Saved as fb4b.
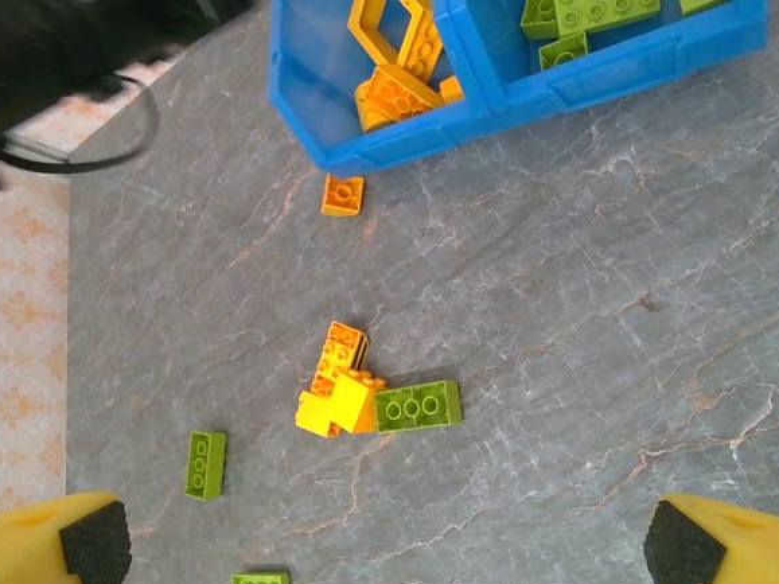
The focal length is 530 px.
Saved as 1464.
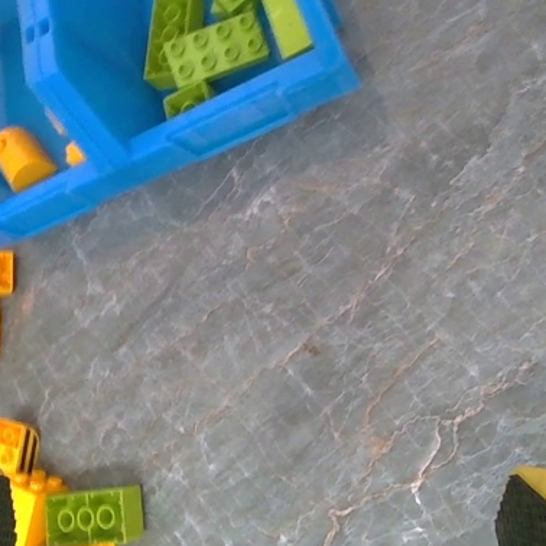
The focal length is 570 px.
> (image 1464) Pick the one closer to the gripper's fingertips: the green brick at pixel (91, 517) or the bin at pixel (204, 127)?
The bin.
